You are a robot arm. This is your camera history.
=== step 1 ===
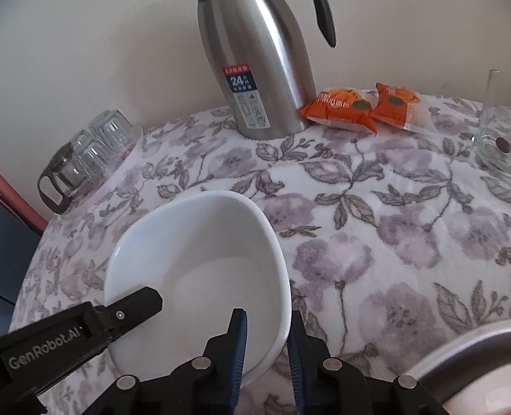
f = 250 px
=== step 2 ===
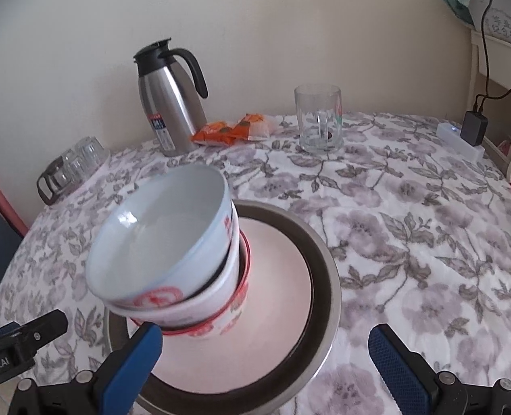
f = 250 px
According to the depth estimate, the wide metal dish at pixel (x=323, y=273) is 20.0 centimeters from the camera.
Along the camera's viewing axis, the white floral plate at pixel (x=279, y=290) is 20.1 centimeters out.
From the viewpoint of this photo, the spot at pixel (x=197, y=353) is 17.0 centimeters away.
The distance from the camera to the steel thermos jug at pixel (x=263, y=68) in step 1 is 26.2 centimeters.
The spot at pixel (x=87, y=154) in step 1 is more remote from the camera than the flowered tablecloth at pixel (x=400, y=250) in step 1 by 20.8 centimeters.
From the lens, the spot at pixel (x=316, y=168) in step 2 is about 40.0 centimeters away.
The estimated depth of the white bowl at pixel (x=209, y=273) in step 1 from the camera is 16.4 centimeters.
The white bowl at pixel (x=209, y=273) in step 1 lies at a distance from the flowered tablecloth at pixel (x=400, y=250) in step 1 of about 15.8 centimeters.
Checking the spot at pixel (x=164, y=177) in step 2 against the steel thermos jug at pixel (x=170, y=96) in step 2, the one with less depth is the spot at pixel (x=164, y=177) in step 2.
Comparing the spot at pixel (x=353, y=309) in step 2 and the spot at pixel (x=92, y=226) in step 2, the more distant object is the spot at pixel (x=92, y=226) in step 2.
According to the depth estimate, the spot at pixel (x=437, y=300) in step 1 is 14.6 centimeters from the camera.
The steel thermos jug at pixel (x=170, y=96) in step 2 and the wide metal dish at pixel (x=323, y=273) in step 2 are 47.2 centimeters apart.
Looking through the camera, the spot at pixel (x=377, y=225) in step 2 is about 29.0 centimeters away.
